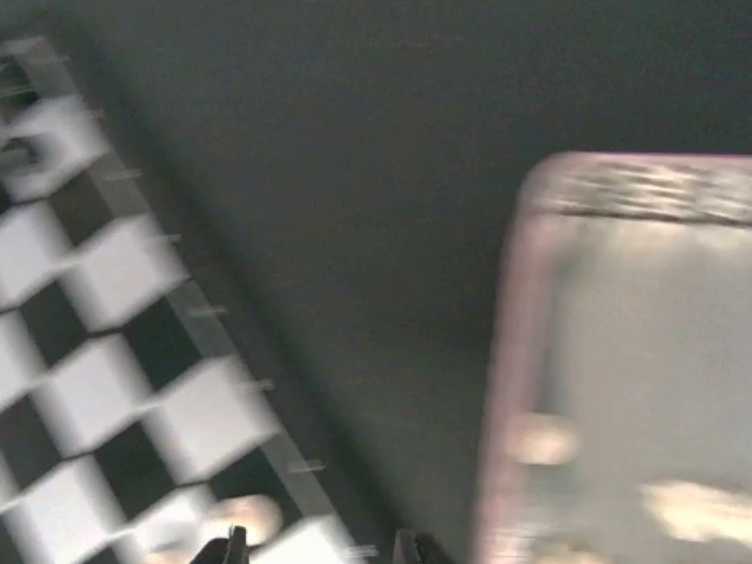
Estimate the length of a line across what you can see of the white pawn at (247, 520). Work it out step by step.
Actual size ≈ 2.6 cm
Edge pixels: (206, 520), (282, 520)
Size in pixels = 282 − 206 = 76 px
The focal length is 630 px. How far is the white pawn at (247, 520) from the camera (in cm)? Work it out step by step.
Distance = focal length × actual size ÷ size in pixels = 630 × 2.6 ÷ 76 = 21.6 cm
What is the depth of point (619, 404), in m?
0.20
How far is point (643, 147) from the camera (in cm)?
21.1
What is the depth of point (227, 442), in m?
0.21
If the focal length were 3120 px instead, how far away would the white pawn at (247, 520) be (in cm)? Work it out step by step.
Distance = focal length × actual size ÷ size in pixels = 3120 × 2.6 ÷ 76 = 106.7 cm
